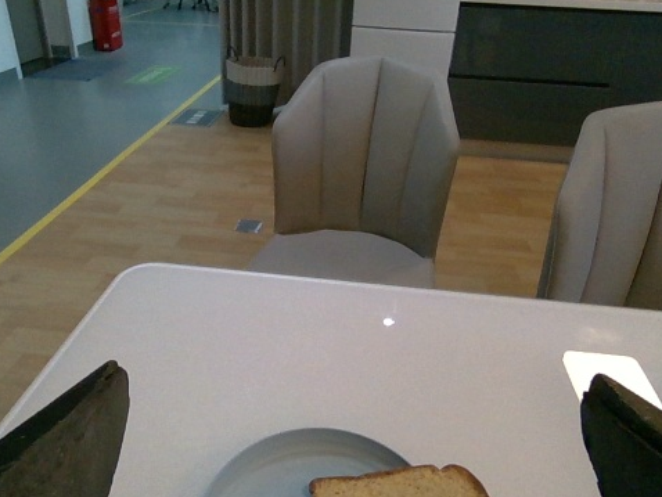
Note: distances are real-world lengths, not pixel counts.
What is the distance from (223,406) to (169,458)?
82mm

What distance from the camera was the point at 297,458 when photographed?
1.635 ft

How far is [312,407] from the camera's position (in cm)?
56.2

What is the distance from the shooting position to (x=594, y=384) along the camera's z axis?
98mm

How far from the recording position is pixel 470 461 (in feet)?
1.658

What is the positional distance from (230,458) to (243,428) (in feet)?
0.130

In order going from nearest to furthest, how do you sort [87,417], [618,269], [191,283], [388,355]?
[87,417], [388,355], [191,283], [618,269]

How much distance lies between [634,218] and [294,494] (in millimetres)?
826

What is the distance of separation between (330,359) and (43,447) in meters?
0.579

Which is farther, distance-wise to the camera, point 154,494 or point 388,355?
point 388,355

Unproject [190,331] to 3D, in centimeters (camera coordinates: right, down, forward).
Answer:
(-17.5, 10.3, 67.5)

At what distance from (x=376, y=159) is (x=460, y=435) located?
727 millimetres

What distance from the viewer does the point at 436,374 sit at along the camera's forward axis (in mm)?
627

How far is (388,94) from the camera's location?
1.123m

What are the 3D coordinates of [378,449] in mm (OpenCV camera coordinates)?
(43, 183, 500)

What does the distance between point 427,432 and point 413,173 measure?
0.693 m

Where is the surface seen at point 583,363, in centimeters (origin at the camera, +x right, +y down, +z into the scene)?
(30.0, 13.7, 66.6)

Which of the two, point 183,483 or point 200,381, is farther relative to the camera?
point 200,381

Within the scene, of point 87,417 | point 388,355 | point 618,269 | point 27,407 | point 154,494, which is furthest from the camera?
point 618,269

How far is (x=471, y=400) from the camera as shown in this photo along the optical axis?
23.13 inches

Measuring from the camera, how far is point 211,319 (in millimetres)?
701

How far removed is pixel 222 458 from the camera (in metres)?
0.494

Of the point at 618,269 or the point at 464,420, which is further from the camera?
the point at 618,269
